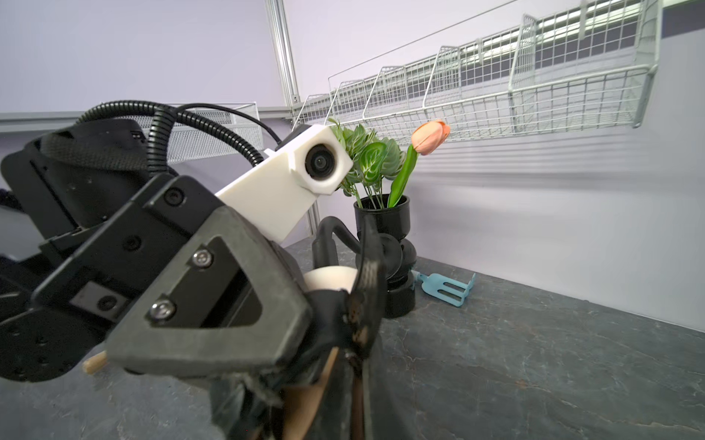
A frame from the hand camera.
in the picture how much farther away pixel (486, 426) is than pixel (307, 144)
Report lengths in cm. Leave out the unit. 12.8
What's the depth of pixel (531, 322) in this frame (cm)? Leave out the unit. 37.8
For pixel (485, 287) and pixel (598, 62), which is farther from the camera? pixel (485, 287)
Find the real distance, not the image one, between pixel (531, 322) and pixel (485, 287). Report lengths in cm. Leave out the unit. 10.0
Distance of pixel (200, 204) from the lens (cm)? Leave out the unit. 10.8
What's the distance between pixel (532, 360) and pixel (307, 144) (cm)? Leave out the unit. 37.8
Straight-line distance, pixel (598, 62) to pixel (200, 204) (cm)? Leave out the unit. 50.9
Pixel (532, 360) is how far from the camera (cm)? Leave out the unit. 32.2
